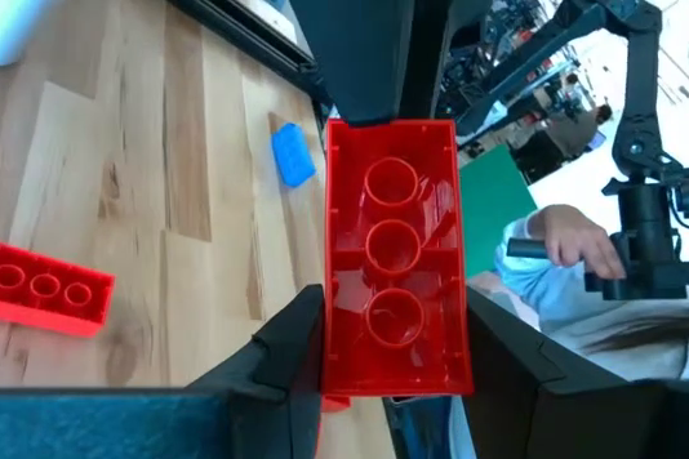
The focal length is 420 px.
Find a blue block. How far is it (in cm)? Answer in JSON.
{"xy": [292, 155], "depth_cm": 47.2}
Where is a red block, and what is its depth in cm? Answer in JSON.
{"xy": [34, 290], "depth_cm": 21.3}
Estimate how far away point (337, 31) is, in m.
0.090
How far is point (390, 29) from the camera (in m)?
0.085
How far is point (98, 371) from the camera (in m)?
0.235
